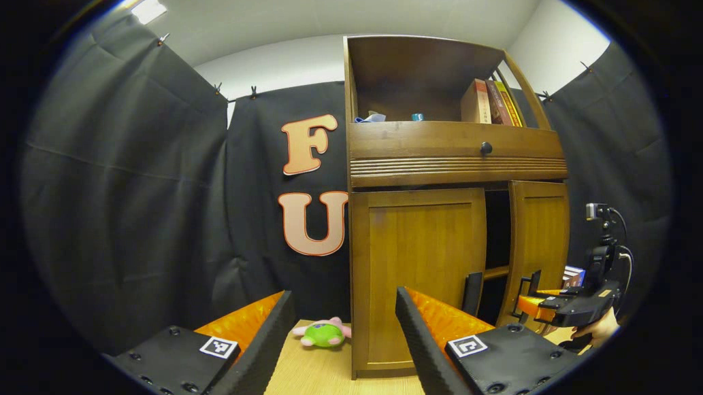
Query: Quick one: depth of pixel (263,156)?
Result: 994 mm
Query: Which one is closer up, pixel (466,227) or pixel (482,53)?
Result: pixel (466,227)
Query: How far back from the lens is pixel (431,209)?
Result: 403 mm
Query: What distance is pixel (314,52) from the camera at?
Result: 1754 mm
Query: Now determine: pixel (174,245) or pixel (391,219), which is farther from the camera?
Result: pixel (174,245)
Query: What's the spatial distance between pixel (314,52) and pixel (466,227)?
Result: 2307 mm
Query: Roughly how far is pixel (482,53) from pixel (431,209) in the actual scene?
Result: 739 mm
